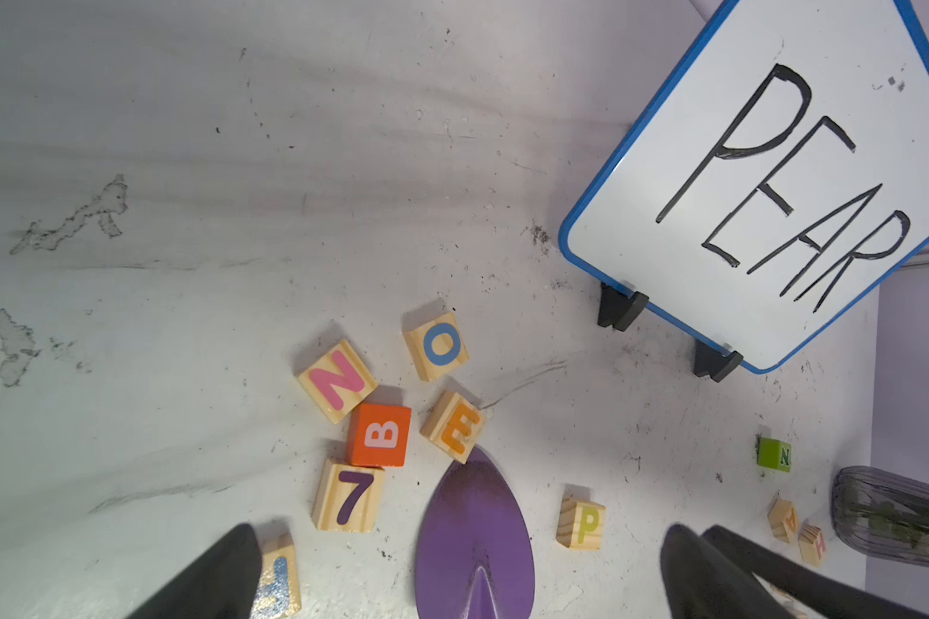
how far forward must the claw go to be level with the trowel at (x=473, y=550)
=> Something like 3.4 inches.
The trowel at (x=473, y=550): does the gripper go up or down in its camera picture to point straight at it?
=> Down.
